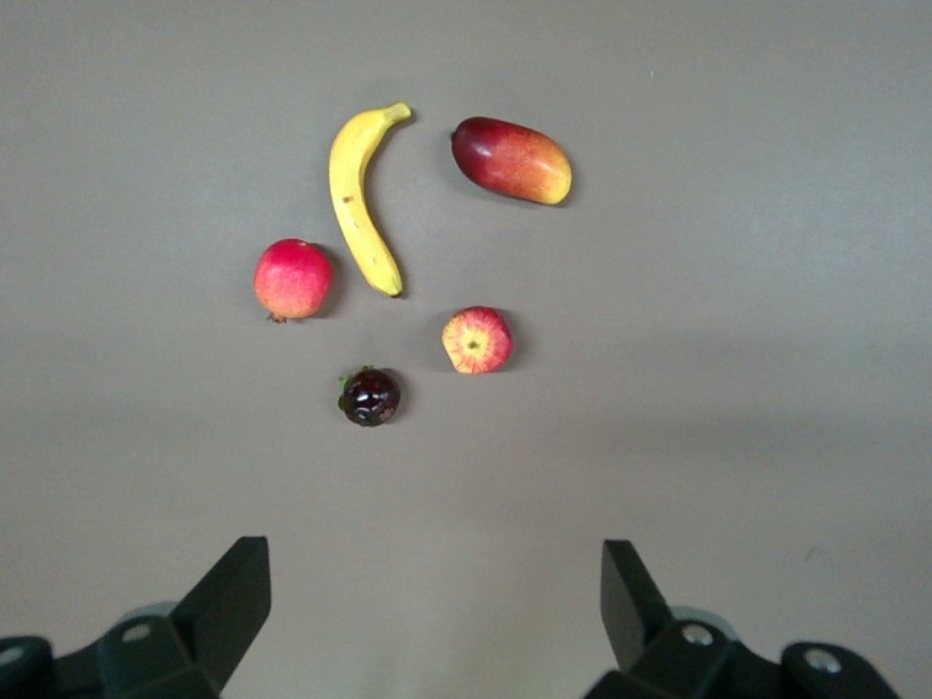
the small dark fruit at (372, 395) left or right of hand	left
the red-and-yellow mango-like fruit at (511, 160) left-right relation to gripper	right
the larger pink-red round fruit at (291, 278) z-depth (inches)	21
the larger pink-red round fruit at (291, 278) lateral position vs fingertips (inches; positive means left)	6
fingers to the small dark fruit at (372, 395) forward along the gripper's axis (inches)	16
